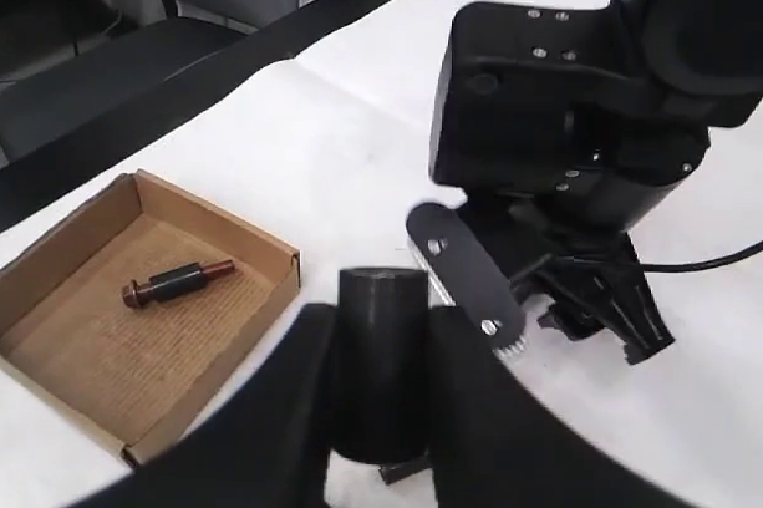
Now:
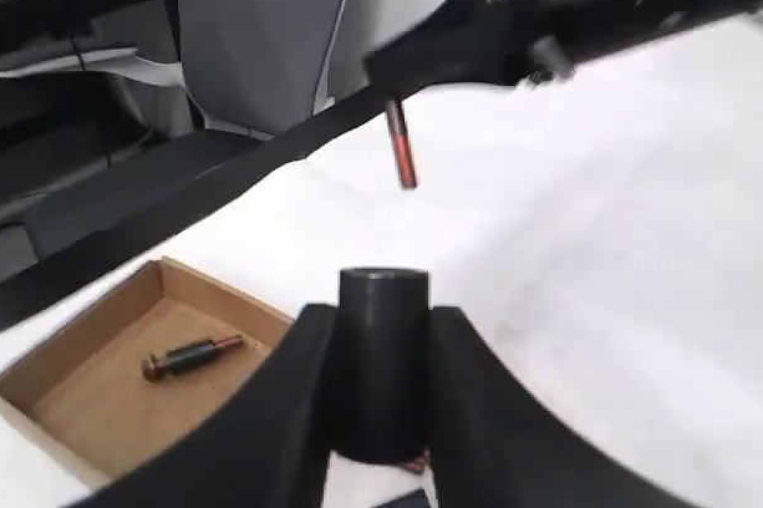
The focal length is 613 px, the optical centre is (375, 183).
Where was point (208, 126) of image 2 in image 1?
[182, 13]
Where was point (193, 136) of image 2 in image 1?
[166, 24]
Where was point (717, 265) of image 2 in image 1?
[742, 186]
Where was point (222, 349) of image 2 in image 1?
[210, 275]
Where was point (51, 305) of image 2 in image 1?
[17, 221]
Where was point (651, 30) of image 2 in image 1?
moved
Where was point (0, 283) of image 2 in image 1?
out of view
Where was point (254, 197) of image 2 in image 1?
[239, 101]
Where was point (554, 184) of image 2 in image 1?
hidden
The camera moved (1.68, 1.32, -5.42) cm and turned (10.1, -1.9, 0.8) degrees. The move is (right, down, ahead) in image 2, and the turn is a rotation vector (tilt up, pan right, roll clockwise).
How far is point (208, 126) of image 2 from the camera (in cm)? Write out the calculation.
In image 1: (182, 13)
Lens distortion: small
With the camera's turn undone = (182, 13) rotated by (-10.1, 1.9, -0.8) degrees = (208, 129)
Shift in y = 129 − 126 = 3 px, too small to triangulate
Depth by eye ≈ 138.0 cm
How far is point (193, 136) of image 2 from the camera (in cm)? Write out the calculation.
In image 1: (166, 24)
Lens distortion: small
With the camera's turn undone = (166, 24) rotated by (-10.1, 1.9, -0.8) degrees = (193, 139)
Shift in y = 139 − 136 = 3 px, too small to triangulate
Depth by eye ≈ 132.5 cm
